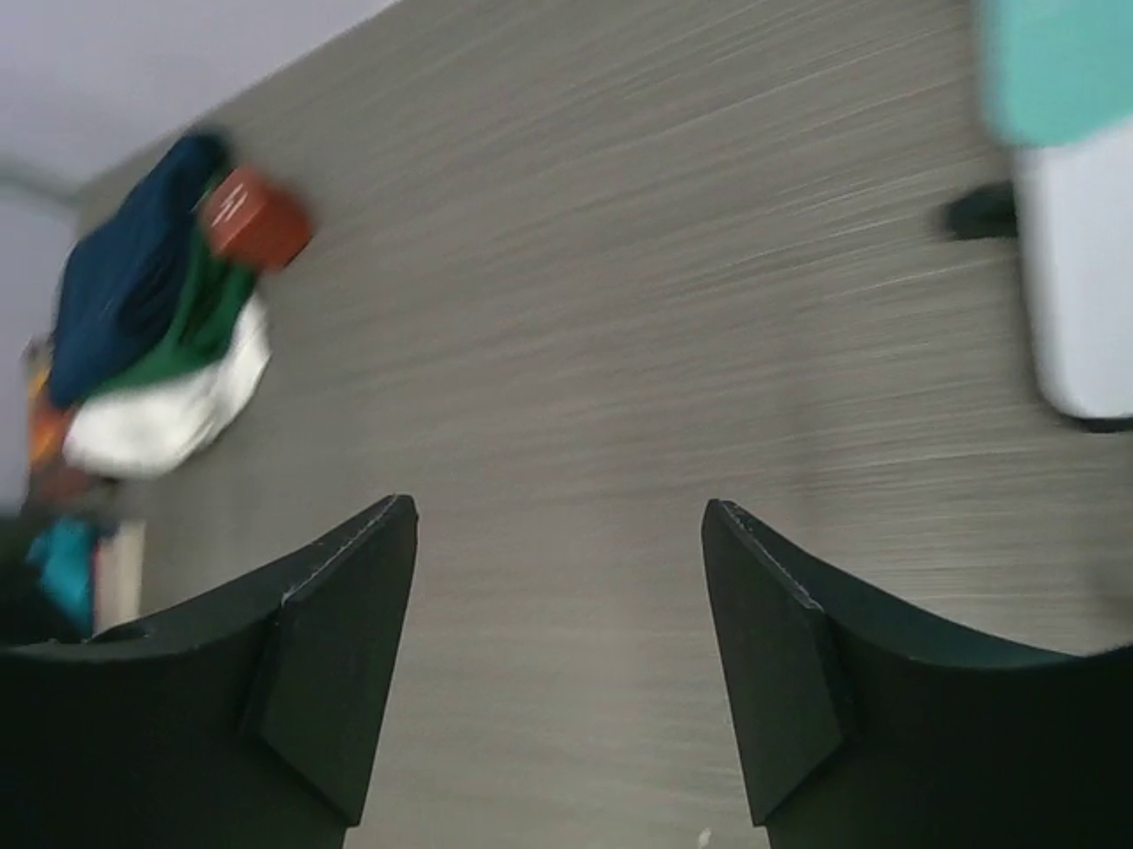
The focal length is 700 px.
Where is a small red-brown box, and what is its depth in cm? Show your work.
Pixel: (254, 214)
Opposite edges: (235, 260), (278, 183)
Size in pixels = sqrt((278 - 235)^2 + (260 - 183)^2) = 88 px
True size: about 7.2 cm
Depth = focal length * true size / size in pixels = 700 * 7.2 / 88 = 57.3 cm
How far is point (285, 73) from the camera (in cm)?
63.6
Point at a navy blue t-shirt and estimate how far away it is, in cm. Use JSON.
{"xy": [126, 282], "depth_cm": 58.3}
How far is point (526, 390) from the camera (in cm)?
45.5
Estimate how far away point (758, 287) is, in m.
0.38
